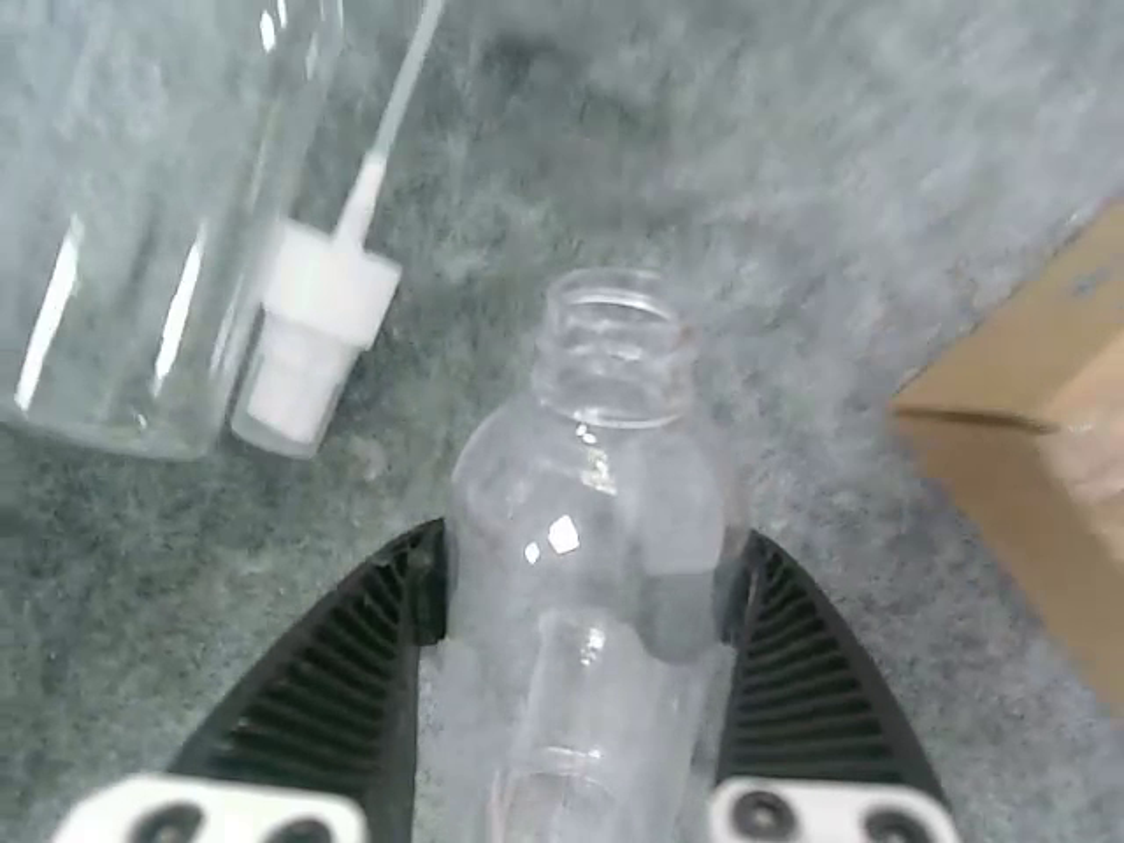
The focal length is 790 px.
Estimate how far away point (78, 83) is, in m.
0.153
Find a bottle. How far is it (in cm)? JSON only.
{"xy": [587, 518], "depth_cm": 12.7}
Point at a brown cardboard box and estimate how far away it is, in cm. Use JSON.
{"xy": [996, 417], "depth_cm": 13.8}
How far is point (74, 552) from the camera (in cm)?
16.2
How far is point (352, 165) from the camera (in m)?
0.161
